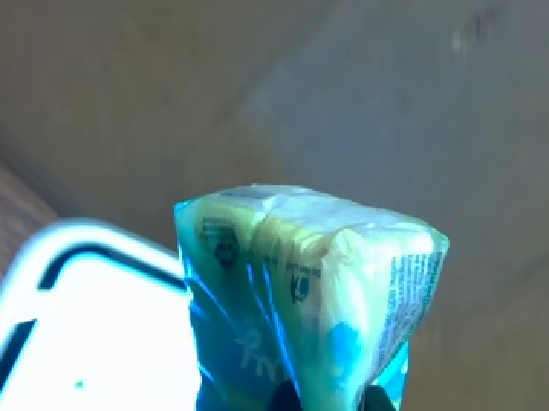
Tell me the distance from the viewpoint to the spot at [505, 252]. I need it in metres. 0.209
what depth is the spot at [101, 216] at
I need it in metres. 0.298
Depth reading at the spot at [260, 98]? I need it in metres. 0.231
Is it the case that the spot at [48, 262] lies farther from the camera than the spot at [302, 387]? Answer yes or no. yes
